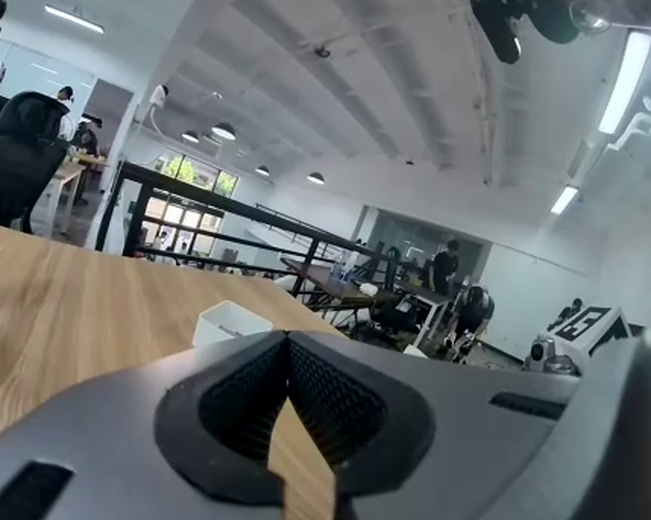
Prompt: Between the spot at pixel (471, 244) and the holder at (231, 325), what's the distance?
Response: 17.4 ft

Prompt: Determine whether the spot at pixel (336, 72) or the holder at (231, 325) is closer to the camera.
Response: Looks like the holder at (231, 325).

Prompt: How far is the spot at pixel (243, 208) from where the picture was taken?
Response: Roughly 4.2 ft.

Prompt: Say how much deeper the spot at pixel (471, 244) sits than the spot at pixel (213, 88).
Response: The spot at pixel (471, 244) is farther by 3.6 ft.

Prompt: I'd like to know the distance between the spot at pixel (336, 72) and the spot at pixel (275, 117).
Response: Roughly 6.7 ft.

